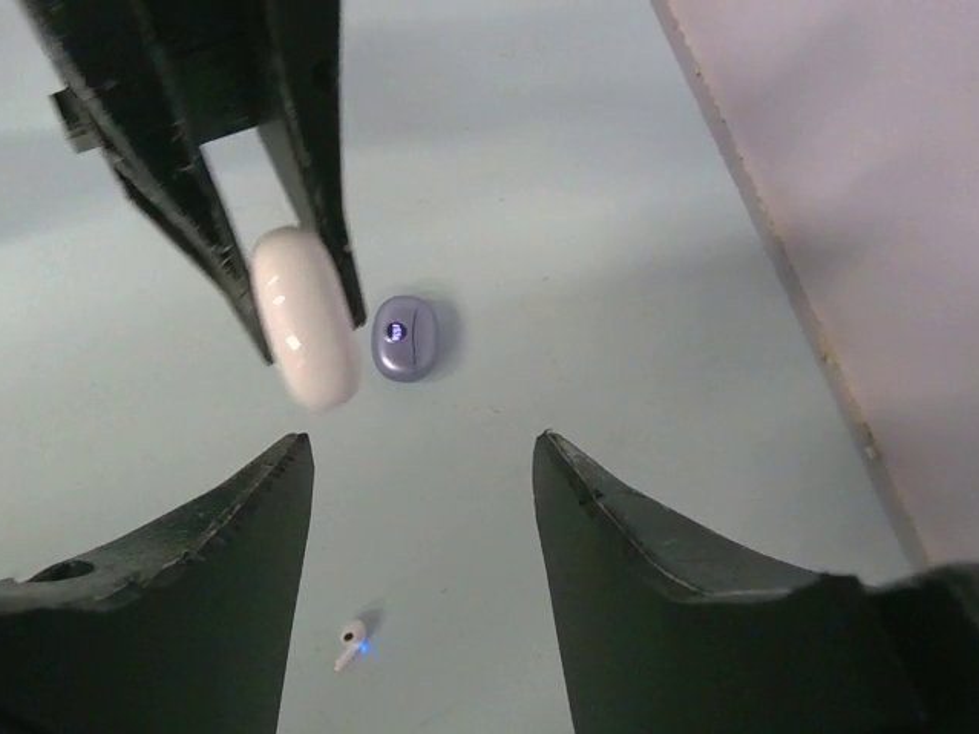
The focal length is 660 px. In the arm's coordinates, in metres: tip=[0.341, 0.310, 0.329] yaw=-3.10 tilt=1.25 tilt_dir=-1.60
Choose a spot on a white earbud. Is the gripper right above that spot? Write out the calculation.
White earbud: at (354, 632)
Spot straight below the gripper: (334, 557)
Offset right in the picture ≈ 0.014 m
Offset up in the picture ≈ -0.047 m
Picture right, in the arm's axes = (cos(yaw), sin(yaw)) = (cos(-3.10), sin(-3.10)) = (-0.999, -0.042)
Picture up, in the arm's axes = (-sin(yaw), cos(yaw)) = (0.042, -0.999)
Move = offset right × picture right + offset up × picture up = 0.014 × (-0.999, -0.042) + (-0.047) × (0.042, -0.999) = (-0.016, 0.046) m
Target = tip + move = (0.341, 0.310) + (-0.016, 0.046) = (0.325, 0.356) m
Distance to move = √((-0.016)² + 0.046²) = 0.049 m
Lined up (within 0.02 m)? 0.049 ≥ 0.02, so no
